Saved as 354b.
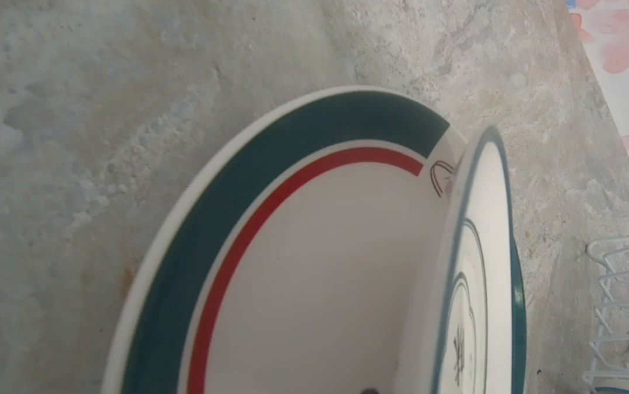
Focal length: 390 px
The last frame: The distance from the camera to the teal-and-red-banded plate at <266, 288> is 14.2 cm.
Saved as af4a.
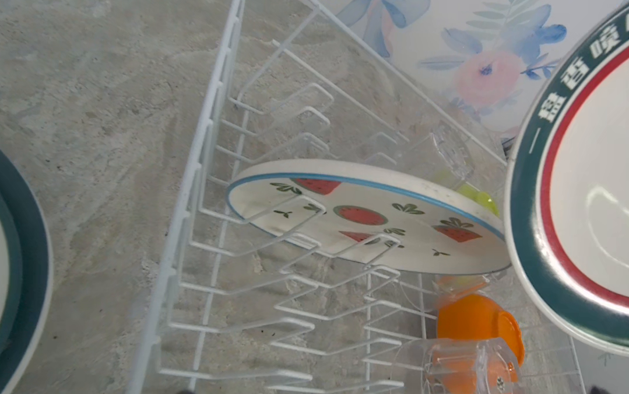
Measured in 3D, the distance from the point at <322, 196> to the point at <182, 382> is 14.4 cm.
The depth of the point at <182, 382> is 27.9 cm.
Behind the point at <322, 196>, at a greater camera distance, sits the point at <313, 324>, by 7.1 cm.
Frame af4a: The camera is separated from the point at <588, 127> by 16.1 cm.
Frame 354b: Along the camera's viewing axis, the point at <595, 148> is 35.8 cm out.
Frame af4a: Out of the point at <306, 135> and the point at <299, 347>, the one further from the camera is the point at <306, 135>.
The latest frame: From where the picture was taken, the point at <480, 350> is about 30.2 cm away.
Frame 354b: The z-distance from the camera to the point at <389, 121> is 16.4 cm.
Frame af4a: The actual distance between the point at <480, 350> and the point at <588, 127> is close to 20.5 cm.
